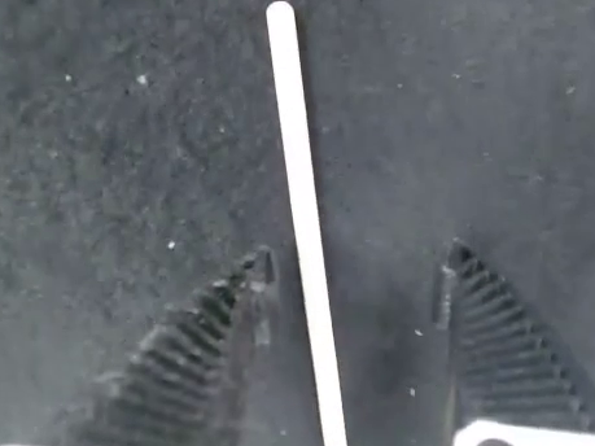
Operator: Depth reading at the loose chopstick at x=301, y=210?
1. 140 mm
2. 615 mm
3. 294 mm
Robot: 1.
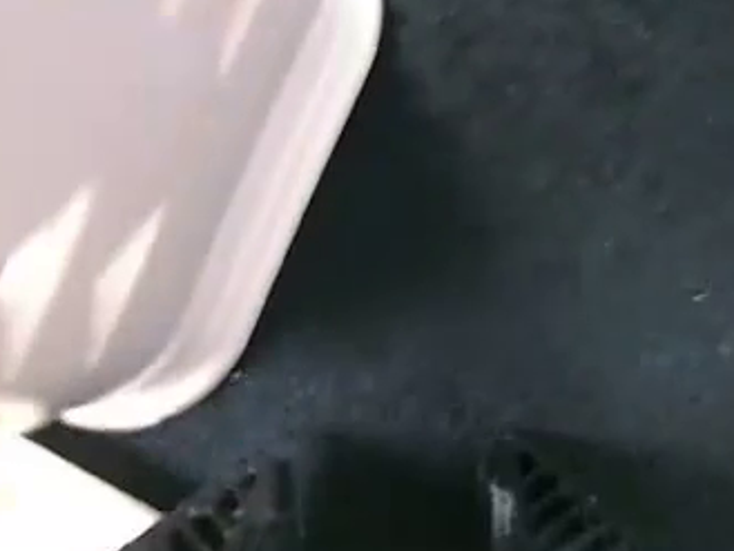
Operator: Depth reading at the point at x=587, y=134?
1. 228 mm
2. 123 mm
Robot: 2.
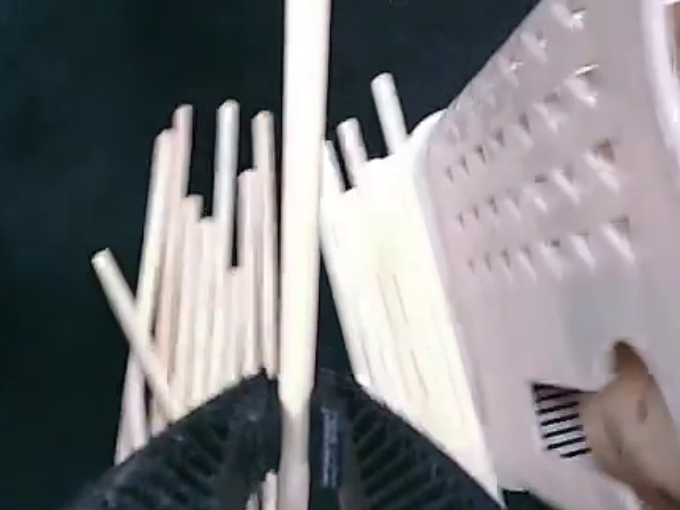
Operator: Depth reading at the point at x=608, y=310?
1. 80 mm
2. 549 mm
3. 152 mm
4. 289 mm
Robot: 3.
